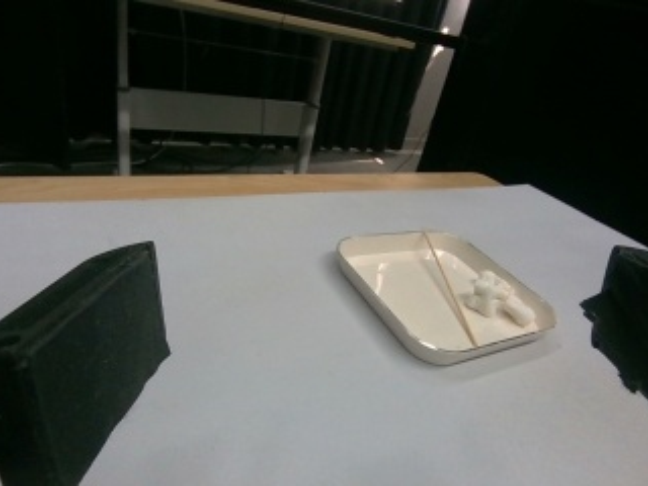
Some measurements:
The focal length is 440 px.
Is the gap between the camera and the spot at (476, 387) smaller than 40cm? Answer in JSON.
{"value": true}
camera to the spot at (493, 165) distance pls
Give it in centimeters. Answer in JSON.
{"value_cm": 128.8}
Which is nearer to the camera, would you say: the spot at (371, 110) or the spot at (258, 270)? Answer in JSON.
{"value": "spot at (258, 270)"}
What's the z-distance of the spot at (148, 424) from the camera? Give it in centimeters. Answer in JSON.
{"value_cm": 22.1}
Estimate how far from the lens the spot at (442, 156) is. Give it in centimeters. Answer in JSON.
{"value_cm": 150.6}
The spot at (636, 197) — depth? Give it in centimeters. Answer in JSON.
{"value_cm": 92.0}
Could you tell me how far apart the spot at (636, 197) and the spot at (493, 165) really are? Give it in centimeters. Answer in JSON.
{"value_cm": 42.7}
